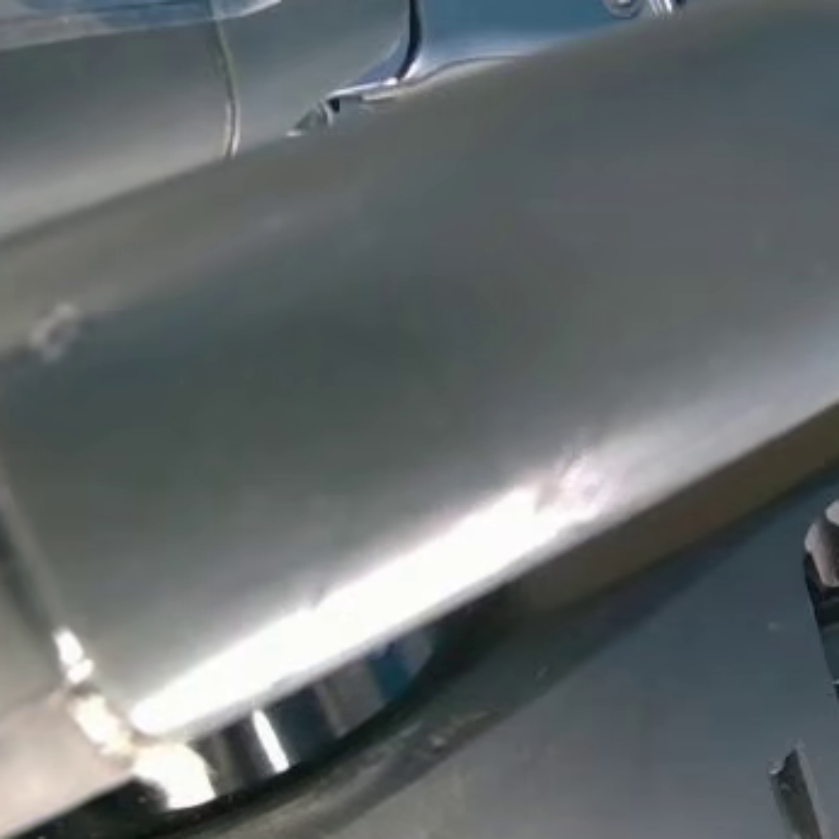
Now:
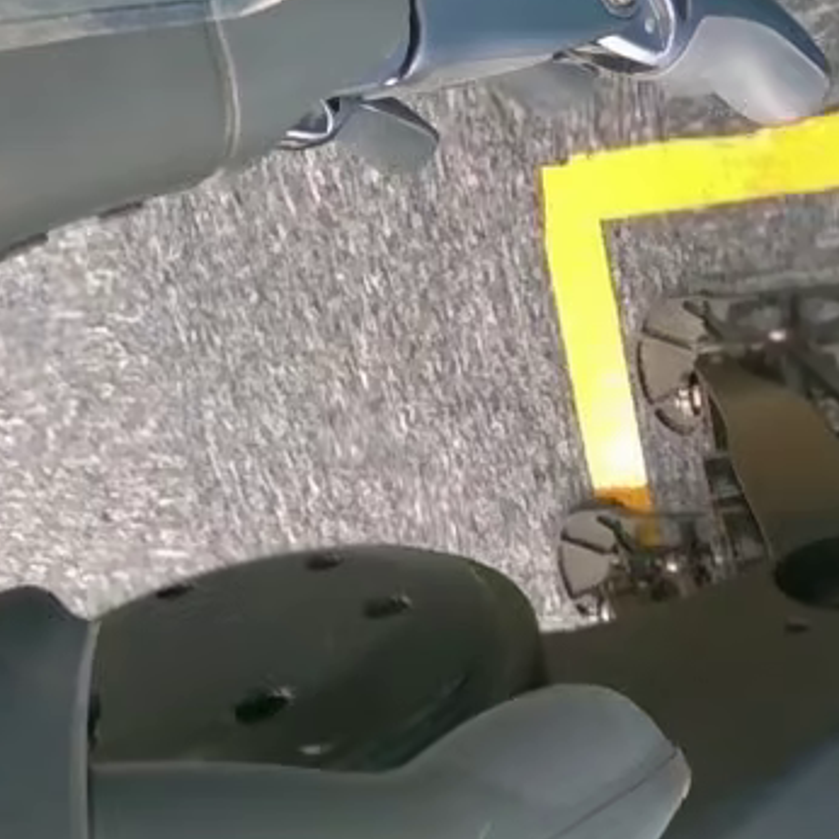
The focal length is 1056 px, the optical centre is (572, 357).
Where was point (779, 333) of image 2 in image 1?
moved
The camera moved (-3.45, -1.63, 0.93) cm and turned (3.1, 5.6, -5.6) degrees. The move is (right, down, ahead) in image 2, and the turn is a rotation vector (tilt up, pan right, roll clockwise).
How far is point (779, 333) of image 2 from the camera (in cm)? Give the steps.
In image 1: it moved, so can't triangulate
Depth ≈ 16.6 cm
